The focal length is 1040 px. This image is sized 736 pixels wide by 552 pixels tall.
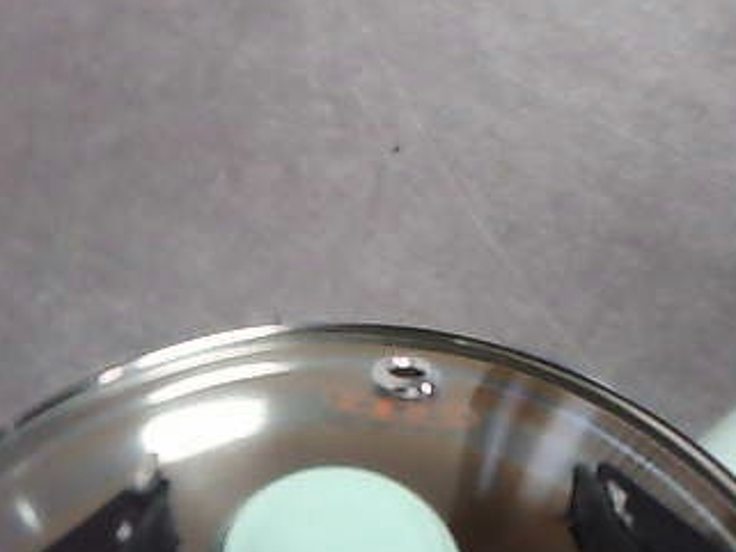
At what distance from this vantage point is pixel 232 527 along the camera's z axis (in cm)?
12.5

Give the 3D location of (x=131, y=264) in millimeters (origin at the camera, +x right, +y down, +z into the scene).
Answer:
(-99, -5, 437)

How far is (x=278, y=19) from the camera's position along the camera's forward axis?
59.5cm

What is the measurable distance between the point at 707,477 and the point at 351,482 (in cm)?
7.9

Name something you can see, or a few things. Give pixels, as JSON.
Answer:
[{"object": "glass lid", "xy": [397, 385]}]

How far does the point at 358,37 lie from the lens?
0.582m

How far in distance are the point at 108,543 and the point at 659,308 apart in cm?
35.1

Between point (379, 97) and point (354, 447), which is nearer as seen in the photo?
point (354, 447)

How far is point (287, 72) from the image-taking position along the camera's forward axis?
21.85 inches

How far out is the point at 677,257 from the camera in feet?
1.462

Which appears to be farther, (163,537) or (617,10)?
(617,10)

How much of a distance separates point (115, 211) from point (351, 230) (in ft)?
0.346

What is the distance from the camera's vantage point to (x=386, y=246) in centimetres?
44.9

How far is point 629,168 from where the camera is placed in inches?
19.41

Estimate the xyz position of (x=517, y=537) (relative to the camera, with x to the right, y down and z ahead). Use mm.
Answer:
(26, 45, 181)

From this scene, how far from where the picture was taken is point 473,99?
53.7 cm

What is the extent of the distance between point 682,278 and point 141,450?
302mm

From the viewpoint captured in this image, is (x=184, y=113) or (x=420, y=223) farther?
(x=184, y=113)
